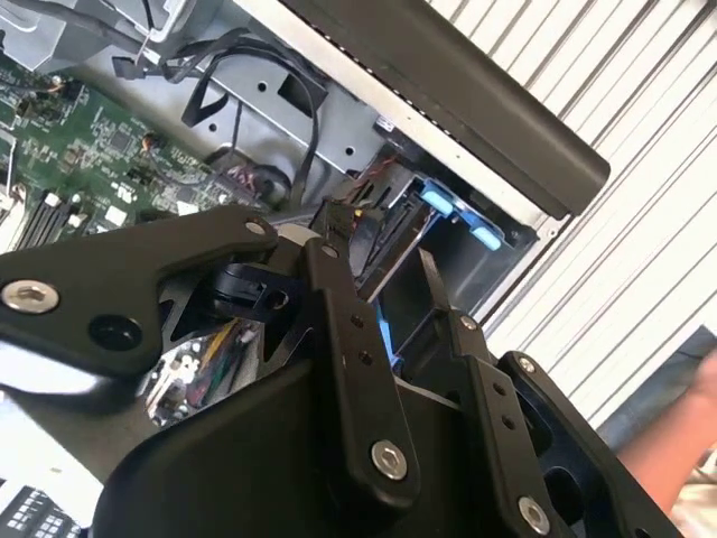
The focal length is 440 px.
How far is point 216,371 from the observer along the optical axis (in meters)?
0.331

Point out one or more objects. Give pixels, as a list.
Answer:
- black disk wire connector [338,219]

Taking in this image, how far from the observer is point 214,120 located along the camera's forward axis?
0.338 meters

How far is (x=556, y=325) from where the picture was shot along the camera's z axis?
428mm

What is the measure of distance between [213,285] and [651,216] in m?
0.424

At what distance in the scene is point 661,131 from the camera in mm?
374

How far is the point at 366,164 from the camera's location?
26.7 cm

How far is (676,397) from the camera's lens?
0.630 metres

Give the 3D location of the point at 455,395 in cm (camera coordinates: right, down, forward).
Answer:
(2.2, 2.8, 9.9)

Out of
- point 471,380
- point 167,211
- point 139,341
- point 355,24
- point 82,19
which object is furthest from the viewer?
point 167,211

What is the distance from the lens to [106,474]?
58mm

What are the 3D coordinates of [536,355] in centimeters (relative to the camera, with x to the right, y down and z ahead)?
(17.6, 8.6, 43.6)

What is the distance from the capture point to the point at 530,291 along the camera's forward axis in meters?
0.417

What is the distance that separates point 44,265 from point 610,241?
0.439 m

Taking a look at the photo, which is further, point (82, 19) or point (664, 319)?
point (664, 319)

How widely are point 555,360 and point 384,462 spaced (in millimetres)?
428

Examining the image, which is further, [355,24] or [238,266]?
[355,24]

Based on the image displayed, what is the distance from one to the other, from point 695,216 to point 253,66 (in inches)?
15.80
